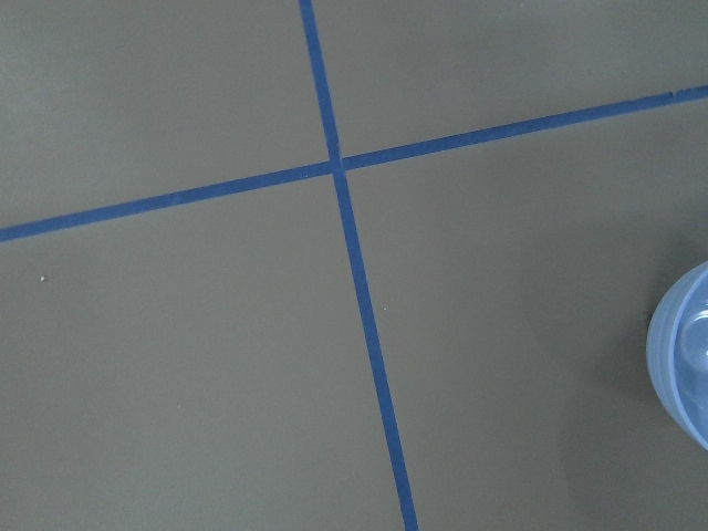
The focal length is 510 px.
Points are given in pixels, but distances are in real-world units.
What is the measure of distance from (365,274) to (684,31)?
12.38 inches

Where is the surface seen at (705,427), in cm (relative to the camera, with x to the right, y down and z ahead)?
(26.2, 11.9, 38.0)

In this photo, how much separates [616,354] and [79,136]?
0.443 m

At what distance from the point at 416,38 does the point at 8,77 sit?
31.5 centimetres

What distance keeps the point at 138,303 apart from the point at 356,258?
16.8 centimetres

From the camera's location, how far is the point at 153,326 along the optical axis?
38.8 centimetres

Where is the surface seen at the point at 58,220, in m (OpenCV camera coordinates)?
(-0.224, -0.036, 0.389)

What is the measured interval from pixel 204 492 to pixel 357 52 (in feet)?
1.162

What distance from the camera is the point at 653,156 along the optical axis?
0.397m

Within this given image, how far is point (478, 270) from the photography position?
0.393 meters

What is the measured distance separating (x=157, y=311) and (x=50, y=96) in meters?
0.184

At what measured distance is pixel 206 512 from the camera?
15.15 inches

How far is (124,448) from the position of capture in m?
0.385

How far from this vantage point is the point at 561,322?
392mm

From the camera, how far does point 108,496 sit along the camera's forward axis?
1.260 feet

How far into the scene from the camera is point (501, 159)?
39.5cm

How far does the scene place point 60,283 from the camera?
38.8cm

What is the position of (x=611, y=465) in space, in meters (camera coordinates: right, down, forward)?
(0.196, 0.150, 0.390)
